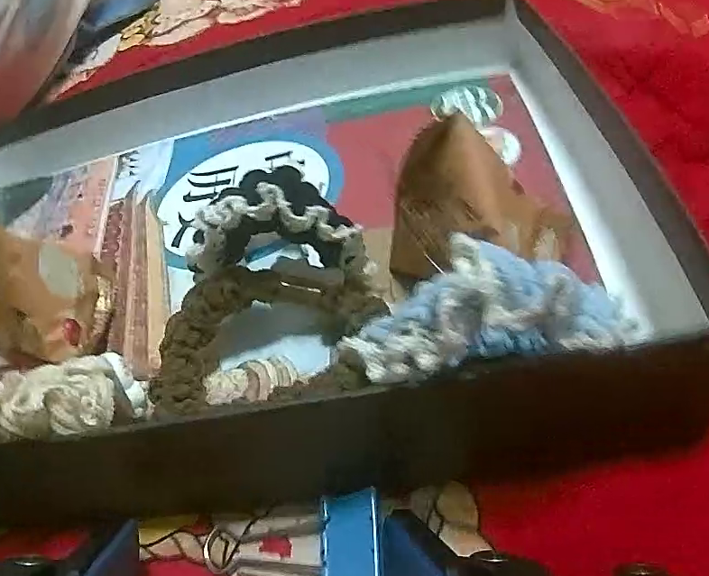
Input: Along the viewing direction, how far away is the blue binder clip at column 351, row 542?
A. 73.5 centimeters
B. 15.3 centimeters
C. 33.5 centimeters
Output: B
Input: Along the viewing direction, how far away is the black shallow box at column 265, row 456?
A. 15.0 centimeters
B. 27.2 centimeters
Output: A
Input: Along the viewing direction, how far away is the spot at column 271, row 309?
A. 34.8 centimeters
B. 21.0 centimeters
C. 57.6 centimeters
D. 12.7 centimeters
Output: B
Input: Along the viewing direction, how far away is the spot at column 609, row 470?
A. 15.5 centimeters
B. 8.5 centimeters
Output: A
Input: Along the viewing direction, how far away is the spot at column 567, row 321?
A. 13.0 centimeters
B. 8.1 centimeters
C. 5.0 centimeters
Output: A
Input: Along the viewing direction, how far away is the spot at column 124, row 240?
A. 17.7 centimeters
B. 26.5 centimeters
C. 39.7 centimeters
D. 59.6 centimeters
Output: B
